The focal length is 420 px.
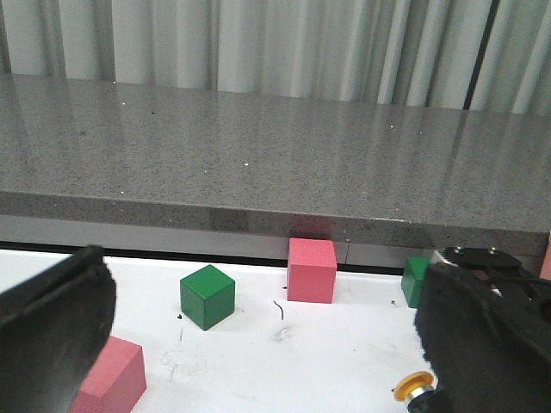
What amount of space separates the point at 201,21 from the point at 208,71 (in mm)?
132

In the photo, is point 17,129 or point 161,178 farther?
point 17,129

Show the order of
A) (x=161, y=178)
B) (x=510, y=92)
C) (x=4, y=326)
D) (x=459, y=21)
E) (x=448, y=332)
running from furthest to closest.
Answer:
(x=510, y=92) → (x=459, y=21) → (x=161, y=178) → (x=448, y=332) → (x=4, y=326)

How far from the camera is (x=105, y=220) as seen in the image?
1.949ft

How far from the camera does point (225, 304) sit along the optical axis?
509 millimetres

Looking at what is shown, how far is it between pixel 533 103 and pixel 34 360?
1339mm

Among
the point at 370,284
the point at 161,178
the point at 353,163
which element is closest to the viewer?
the point at 370,284

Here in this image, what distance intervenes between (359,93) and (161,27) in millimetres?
553

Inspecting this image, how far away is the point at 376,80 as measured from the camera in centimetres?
114.6

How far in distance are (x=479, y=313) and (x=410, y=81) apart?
3.804 ft

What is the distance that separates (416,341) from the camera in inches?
20.01

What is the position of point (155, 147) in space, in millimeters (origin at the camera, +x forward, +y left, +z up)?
(746, 213, 70)

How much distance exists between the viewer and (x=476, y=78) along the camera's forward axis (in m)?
1.13

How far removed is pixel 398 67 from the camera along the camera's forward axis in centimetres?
113.3

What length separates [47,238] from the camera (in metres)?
0.61

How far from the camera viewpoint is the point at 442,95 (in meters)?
1.15

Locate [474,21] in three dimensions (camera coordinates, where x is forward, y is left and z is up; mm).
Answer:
(1049, -489, 408)

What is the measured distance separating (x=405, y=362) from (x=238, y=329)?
0.20 m

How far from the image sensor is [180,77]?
113.9cm

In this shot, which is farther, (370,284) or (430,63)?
(430,63)

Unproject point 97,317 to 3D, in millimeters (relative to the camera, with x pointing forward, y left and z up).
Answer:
(86, 36, -26)

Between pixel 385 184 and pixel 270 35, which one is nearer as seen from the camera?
pixel 385 184

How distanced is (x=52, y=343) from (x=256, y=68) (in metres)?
1.13
